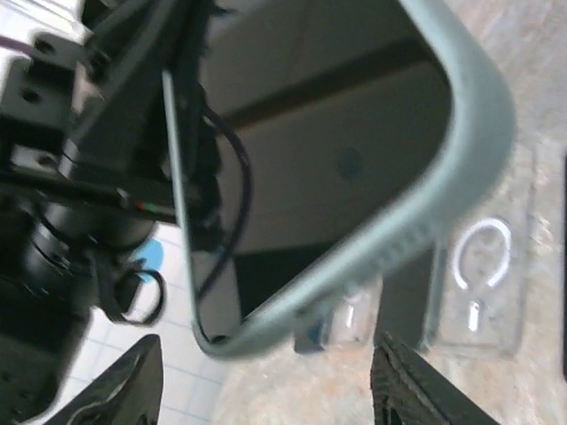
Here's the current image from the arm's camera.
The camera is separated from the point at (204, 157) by 5.9 inches.
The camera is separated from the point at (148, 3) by 5.8 inches.
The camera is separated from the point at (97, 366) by 29.2 inches.
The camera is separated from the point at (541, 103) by 13.2 inches.
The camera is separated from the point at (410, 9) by 2.2 inches.
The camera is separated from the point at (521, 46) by 15.1 inches.
